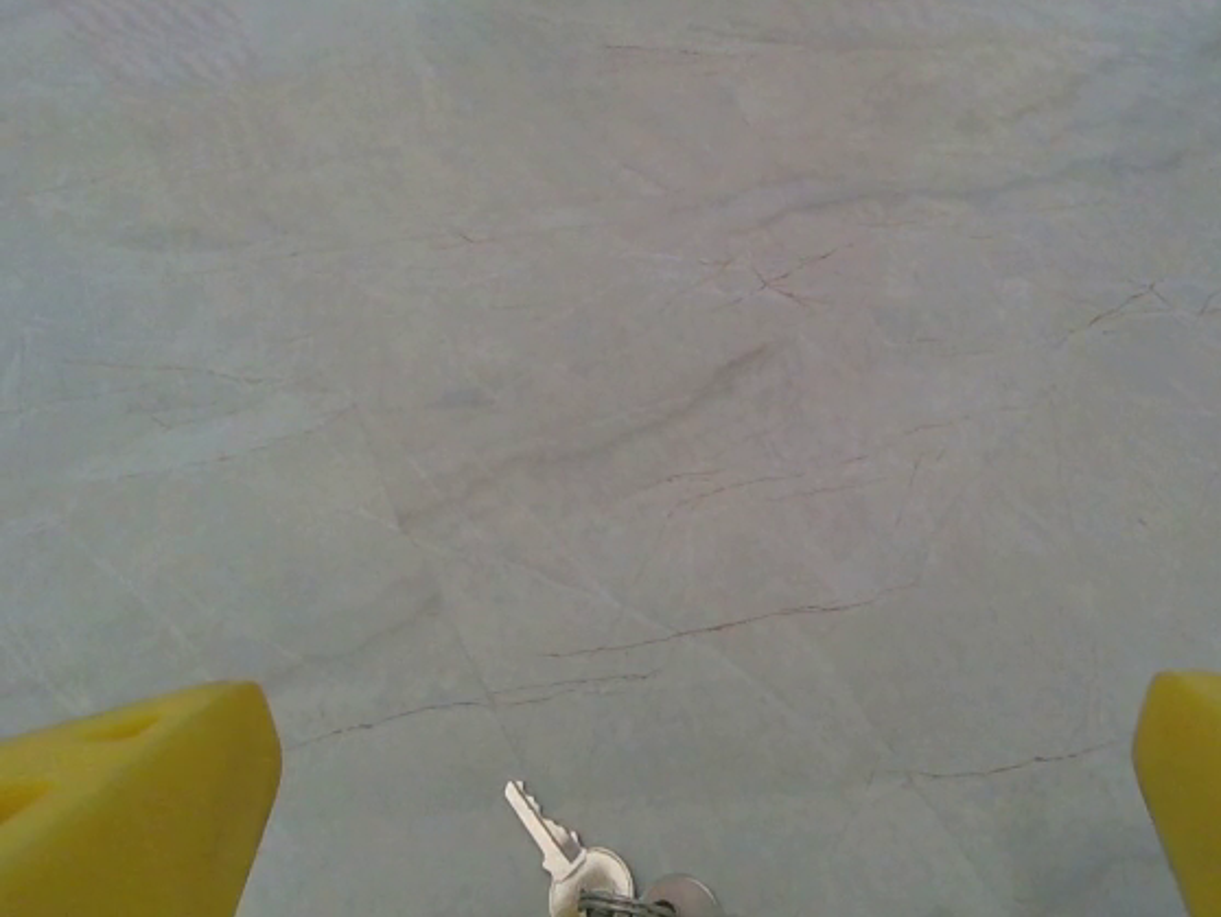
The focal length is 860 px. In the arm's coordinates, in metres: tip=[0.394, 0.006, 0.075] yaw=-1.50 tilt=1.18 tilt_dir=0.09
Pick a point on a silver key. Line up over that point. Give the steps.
Silver key: pixel (548, 839)
Spot straight below the gripper: (715, 867)
Error right in the picture ~ -0.029 m
Error up in the picture ~ 0.004 m
Picture right, in the arm's axes = (cos(yaw), sin(yaw)) = (cos(-1.50), sin(-1.50)) = (0.071, -0.997)
Picture up, in the arm's axes = (-sin(yaw), cos(yaw)) = (0.997, 0.071)
Move = error right * picture right + error up * picture up = -0.029 * (0.071, -0.997) + 0.004 * (0.997, 0.071) = (0.002, 0.029) m
Target = tip + move = (0.394, 0.006) + (0.002, 0.029) = (0.396, 0.035) m
Distance to move = sqrt(0.002**2 + 0.029**2) = 0.029 m
Lined up before the move (within 0.02 m)? 0.029 >= 0.02, so no
